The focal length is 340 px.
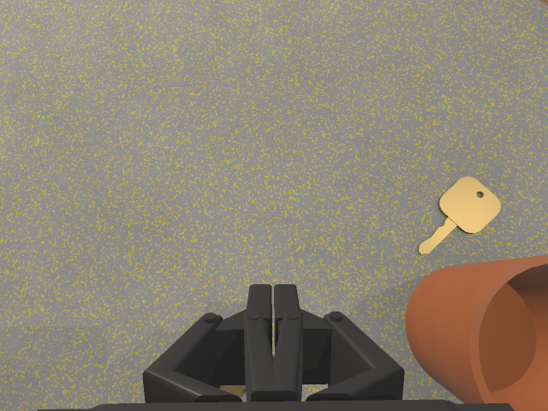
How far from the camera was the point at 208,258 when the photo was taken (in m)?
0.207

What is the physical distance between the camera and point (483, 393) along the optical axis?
110mm

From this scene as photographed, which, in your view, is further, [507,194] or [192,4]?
[192,4]

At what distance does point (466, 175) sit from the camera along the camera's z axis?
0.203 metres

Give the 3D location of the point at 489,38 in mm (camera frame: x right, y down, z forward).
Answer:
(139, -108, 220)

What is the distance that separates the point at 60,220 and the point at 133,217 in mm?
50

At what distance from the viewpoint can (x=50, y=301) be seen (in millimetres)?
211

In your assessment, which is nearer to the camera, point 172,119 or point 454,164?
point 454,164

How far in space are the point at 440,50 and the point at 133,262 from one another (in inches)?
9.41

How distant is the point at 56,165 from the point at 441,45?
269 millimetres

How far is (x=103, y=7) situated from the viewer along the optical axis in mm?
257

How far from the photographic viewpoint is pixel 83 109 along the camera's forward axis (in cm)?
23.9

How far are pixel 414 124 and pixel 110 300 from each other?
0.712 ft

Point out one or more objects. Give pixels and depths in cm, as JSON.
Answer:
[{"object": "mug", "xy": [503, 332], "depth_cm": 17.9}, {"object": "key", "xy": [463, 211], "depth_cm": 19.5}]

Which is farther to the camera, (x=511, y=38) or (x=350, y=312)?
(x=511, y=38)

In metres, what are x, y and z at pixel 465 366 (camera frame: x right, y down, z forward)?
(0.066, 0.055, 0.117)

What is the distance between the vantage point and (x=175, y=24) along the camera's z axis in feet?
0.809

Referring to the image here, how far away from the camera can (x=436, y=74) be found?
218mm
